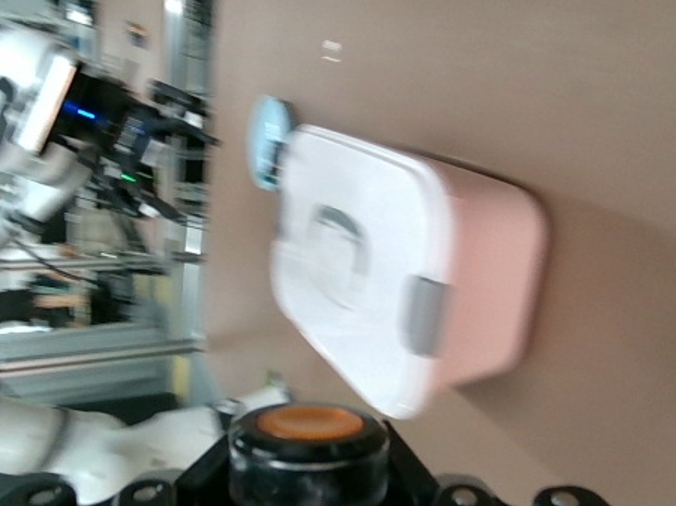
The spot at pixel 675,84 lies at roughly 42.7 cm from the camera.
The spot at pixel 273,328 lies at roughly 121.0 cm from the camera.
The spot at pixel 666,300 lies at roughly 44.4 cm from the camera.
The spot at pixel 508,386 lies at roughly 60.2 cm from the camera.
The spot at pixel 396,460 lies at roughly 13.2 cm from the camera.
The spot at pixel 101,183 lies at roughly 63.3 cm from the camera.
